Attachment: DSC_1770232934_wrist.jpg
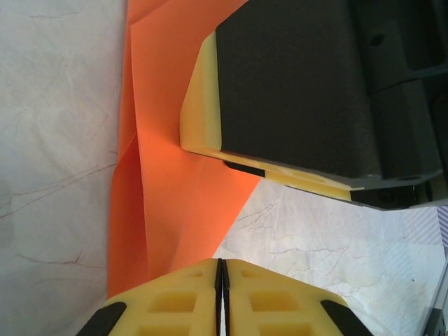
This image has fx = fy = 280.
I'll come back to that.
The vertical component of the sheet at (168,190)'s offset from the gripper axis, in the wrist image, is 1.6cm up.
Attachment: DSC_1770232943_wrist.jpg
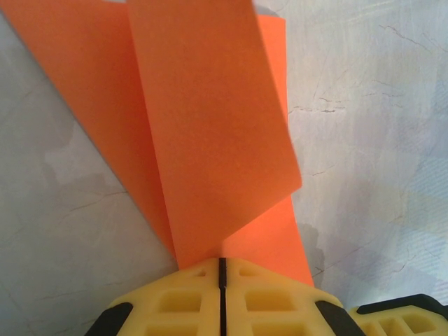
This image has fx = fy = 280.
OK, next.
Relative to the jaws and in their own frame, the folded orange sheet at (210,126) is 0.3cm to the left, 4.9cm up and 0.6cm forward.
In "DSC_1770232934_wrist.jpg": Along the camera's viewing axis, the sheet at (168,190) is 11.1cm out.
